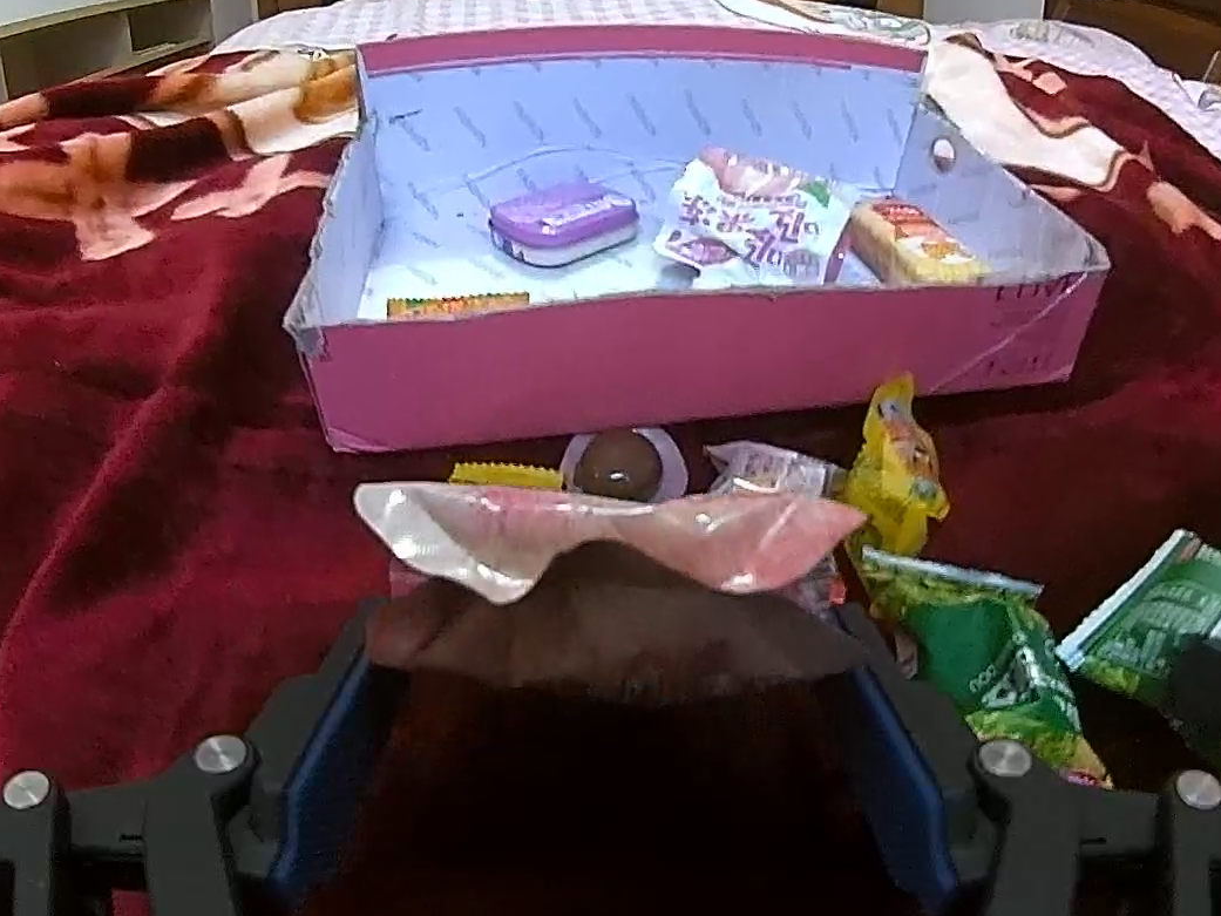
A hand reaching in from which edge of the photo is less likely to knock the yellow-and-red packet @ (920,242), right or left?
left
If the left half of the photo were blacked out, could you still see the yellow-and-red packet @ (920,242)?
yes
